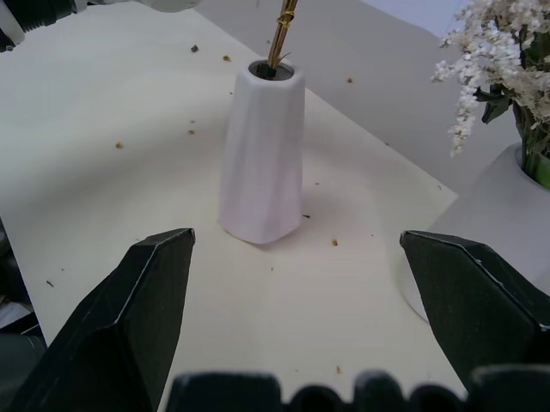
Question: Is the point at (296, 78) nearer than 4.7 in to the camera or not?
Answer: No.

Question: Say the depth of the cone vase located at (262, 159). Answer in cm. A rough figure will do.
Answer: Approximately 24 cm.

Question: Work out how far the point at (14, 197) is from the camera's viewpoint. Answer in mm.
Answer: Approximately 307 mm.

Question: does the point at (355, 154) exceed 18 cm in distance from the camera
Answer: Yes.

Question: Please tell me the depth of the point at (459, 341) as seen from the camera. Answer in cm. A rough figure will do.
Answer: Approximately 8 cm.

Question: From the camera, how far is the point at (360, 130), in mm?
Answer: Approximately 456 mm.

